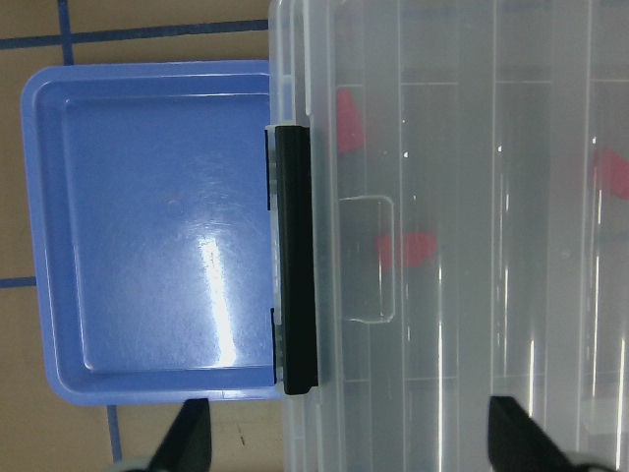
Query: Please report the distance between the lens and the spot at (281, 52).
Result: Looks like 12in.
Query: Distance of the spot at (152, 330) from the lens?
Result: About 19in from the camera.
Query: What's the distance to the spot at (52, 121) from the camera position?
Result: I'd estimate 18in.
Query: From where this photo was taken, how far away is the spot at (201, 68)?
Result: I'd say 17in.
